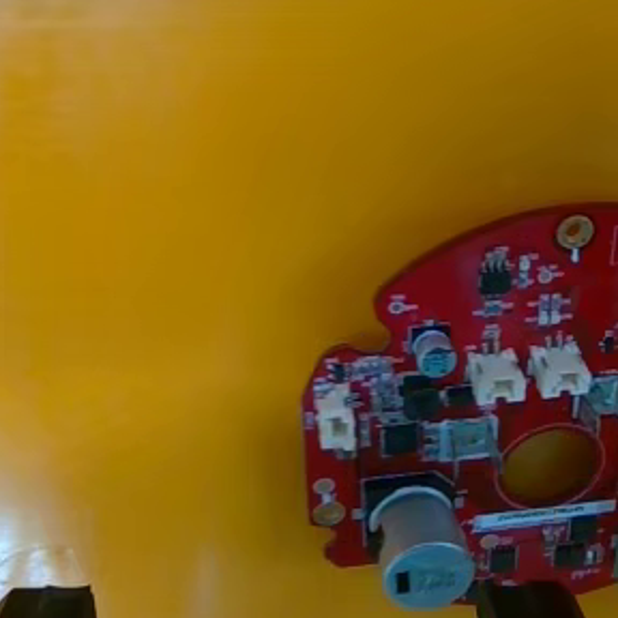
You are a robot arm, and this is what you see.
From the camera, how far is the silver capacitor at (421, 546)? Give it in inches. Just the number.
5.5
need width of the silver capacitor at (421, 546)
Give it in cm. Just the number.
1.5
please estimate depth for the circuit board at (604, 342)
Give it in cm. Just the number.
14.6
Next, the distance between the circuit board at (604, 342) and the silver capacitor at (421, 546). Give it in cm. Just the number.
4.7
